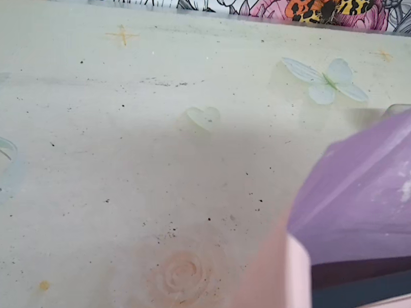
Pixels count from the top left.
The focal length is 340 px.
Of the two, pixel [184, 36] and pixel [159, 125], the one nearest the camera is pixel [159, 125].
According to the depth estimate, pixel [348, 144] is 93 millimeters from the camera.
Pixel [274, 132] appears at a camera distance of 355 millimeters.
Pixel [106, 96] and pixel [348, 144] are 286 millimeters apart.
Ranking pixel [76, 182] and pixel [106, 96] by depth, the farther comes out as pixel [106, 96].
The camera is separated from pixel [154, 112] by 340 millimeters.
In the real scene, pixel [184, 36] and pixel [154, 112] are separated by 132 millimeters, point to point.
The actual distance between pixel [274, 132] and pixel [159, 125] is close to 117 millimeters.
